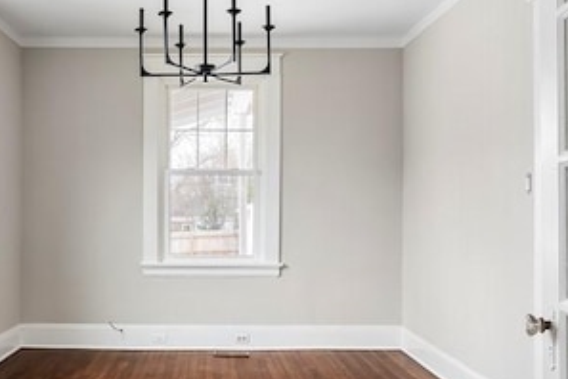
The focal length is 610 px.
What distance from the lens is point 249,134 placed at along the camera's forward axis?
17.3 ft

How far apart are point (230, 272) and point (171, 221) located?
67cm

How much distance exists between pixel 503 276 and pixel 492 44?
1.33 m

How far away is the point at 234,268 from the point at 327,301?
84 centimetres

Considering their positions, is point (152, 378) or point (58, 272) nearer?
point (152, 378)

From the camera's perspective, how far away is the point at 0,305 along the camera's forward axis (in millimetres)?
4459

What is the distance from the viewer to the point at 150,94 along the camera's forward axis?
5.10m

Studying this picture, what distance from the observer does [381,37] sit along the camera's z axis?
17.4ft

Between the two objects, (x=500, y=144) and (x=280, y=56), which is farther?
(x=280, y=56)

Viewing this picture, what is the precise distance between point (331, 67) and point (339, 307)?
6.63 feet

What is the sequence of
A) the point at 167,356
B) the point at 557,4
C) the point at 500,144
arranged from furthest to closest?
1. the point at 167,356
2. the point at 500,144
3. the point at 557,4

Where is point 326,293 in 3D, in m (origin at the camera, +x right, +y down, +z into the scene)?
(0.33, 0.89, 5.24)

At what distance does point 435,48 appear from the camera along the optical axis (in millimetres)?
4672

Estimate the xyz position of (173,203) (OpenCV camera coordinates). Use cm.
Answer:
(-96, 13, 518)

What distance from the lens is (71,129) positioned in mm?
5052

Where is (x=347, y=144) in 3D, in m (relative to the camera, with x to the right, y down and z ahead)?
(0.51, -0.37, 5.33)

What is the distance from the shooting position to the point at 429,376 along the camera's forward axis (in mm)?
4458

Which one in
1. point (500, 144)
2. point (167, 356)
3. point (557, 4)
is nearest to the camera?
point (557, 4)

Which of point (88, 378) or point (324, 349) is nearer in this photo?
point (88, 378)

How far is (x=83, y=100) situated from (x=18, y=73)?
57cm

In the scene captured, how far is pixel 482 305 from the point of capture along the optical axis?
3.85 meters

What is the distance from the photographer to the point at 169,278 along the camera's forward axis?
5.08 m

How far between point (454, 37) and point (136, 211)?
2.76 m
